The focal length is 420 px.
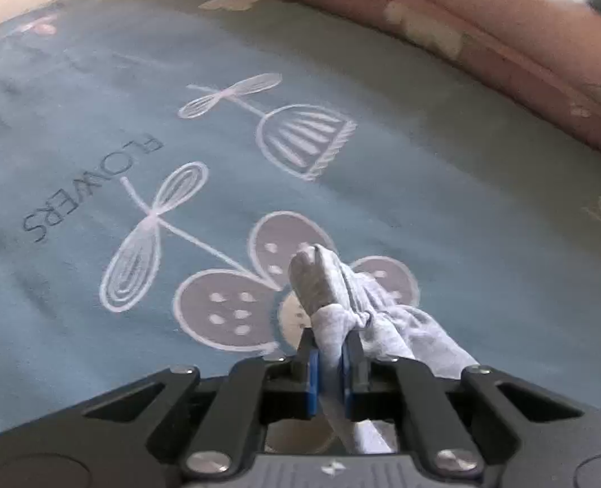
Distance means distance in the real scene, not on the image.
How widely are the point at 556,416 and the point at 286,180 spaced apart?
28.2 cm

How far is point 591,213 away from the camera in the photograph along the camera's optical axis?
375 millimetres

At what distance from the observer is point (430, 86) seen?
0.47 m

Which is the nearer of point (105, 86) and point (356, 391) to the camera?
point (356, 391)

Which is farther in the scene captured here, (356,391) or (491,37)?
(491,37)

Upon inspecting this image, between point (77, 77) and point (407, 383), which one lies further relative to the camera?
point (77, 77)

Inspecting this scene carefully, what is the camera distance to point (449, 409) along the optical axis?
0.08 metres

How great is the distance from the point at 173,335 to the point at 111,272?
62 millimetres

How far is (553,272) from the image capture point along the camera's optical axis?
0.31m

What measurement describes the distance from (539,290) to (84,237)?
0.34 metres

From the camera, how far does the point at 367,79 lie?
451 mm

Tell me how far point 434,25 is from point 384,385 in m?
0.56

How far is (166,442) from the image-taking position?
0.232ft

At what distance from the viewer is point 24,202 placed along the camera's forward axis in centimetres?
27.6

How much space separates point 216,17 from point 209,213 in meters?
0.36

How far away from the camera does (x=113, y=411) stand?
0.07 m

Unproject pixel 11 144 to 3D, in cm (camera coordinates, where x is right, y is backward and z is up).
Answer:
(-26.7, -31.2, 8.9)

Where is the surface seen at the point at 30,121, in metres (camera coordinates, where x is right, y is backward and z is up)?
(-0.263, -0.333, 0.115)

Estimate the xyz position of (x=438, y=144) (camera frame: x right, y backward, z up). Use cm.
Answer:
(13.5, -39.3, 9.9)

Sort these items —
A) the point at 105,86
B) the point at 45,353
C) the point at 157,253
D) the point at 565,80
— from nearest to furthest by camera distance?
the point at 45,353
the point at 157,253
the point at 105,86
the point at 565,80

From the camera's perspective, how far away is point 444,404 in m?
0.08

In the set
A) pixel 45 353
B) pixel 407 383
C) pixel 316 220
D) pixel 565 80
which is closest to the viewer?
pixel 407 383

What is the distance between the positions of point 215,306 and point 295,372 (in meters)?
0.15
